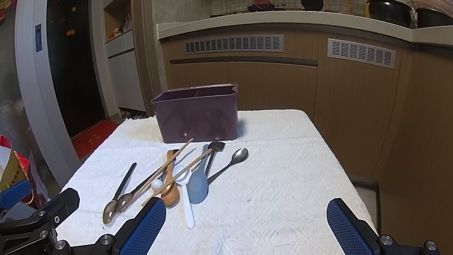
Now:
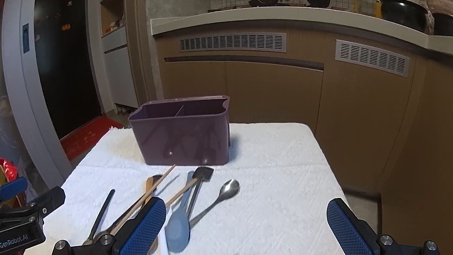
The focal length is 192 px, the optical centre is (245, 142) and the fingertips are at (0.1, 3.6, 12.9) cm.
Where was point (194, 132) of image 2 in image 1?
[206, 118]
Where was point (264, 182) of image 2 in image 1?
[268, 150]
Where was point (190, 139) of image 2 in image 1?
[202, 123]
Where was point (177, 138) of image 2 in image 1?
[190, 123]
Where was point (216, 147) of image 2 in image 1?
[226, 126]
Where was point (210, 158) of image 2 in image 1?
[221, 136]
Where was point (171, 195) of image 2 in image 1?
[190, 162]
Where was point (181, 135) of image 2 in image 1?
[194, 120]
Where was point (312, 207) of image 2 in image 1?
[310, 167]
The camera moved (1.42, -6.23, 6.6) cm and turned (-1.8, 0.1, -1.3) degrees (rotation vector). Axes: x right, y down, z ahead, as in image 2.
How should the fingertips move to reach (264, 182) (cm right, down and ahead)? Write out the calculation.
Match in image 1: (268, 150)
Lens distortion: small
With the camera's turn undone = (268, 150) rotated by (1.8, -0.1, 1.3) degrees = (268, 144)
Parallax in y = 144 − 182 = -38 px
Pixels from centre = 144 − 142 = 2 px
Depth = (focal length × move down − pixels from centre × move ahead) / parallax = (192 × (-6.23) − 2 × 6.6) / (-38) = (-1196.16 − 13.2) / (-38) = -1209.36 / (-38) = 31.8 cm
Right of the camera ≈ 3.0 cm
Down from the camera ≈ 6.8 cm
From the fingertips = (right, down, depth) − fingertips = (3.0, 6.8, 31.8) − (0.1, 3.6, 12.9) = (2.9, 3.2, 18.9) cm
Between the fingers? no
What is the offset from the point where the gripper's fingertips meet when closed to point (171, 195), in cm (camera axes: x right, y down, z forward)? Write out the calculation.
Match in image 1: (190, 162)
Lens distortion: too large to triangulate
Depth ≈ 29.2 cm
Right of the camera ≈ -12.3 cm
Down from the camera ≈ 8.9 cm
From the fingertips = (right, down, depth) − fingertips = (-12.3, 8.9, 29.2) − (0.1, 3.6, 12.9) = (-12.4, 5.3, 16.3) cm
Between the fingers? no
